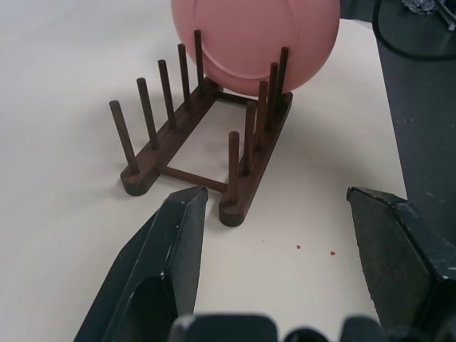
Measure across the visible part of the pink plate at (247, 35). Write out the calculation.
Actual size ≈ 15.7 cm
Endpoints: (179, 35), (335, 35)
Size in pixels = 335 - 179 = 156 px
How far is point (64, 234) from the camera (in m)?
0.244
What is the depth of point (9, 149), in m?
0.304
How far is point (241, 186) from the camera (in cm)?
27.2
